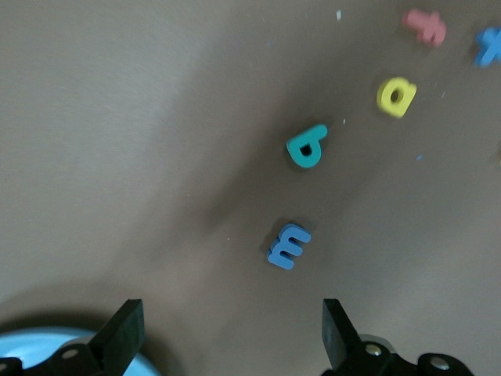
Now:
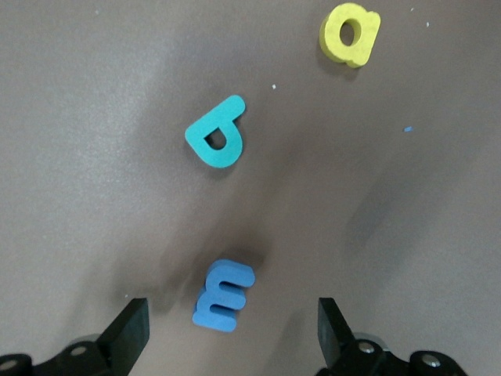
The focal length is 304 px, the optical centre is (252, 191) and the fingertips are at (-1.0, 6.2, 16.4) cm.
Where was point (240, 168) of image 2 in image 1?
[316, 170]
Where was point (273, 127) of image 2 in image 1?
[340, 147]
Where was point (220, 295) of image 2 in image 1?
[288, 246]
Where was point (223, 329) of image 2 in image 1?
[285, 267]
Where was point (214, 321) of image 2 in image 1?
[280, 261]
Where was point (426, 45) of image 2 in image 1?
[439, 108]
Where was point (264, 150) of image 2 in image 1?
[332, 160]
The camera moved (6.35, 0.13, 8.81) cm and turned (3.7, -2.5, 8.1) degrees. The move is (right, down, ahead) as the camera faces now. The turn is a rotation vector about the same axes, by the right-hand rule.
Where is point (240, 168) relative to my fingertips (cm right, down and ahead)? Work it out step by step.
Match in image 1: (316, 170)
Lens distortion: small
With the camera's turn undone = (316, 170) rotated by (-3.7, 2.5, -8.1) degrees = (327, 180)
Shift in x = 327 - 240 = 87 px
Pixels from centre = 327 - 252 = 75 px
Depth = (focal length * move right - pixels from centre * move ahead) / shift = (304 * 6.35 - 75 * 8.81) / 87 = (1930.4 - 660.75) / 87 = 1269.65 / 87 = 14.6 cm
Right of the camera = (x - centre x) * depth / focal length = (240 - 252) * 14.6 / 304 = -0.6 cm
Down from the camera = (y - centre y) * depth / focal length = (168 - 191) * 14.6 / 304 = -1.1 cm
Offset = (right, down, depth) - fingertips = (-0.6, -1.1, 14.6) - (-1.0, 6.2, 16.4) = (0.4, -7.3, -1.8) cm
Between the fingers? no
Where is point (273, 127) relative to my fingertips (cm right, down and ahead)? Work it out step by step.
Match in image 1: (340, 147)
Lens distortion: small
With the camera's turn undone = (340, 147) rotated by (-3.7, 2.5, -8.1) degrees = (348, 153)
Shift in x = 348 - 273 = 75 px
Pixels from centre = 348 - 252 = 96 px
Depth = (focal length * move right - pixels from centre * move ahead) / shift = (304 * 6.35 - 96 * 8.81) / 75 = (1930.4 - 845.76) / 75 = 1084.64 / 75 = 14.5 cm
Right of the camera = (x - centre x) * depth / focal length = (273 - 252) * 14.5 / 304 = 1.0 cm
Down from the camera = (y - centre y) * depth / focal length = (127 - 191) * 14.5 / 304 = -3.1 cm
Offset = (right, down, depth) - fingertips = (1.0, -3.1, 14.5) - (-1.0, 6.2, 16.4) = (2.0, -9.3, -1.9) cm
Between the fingers? no
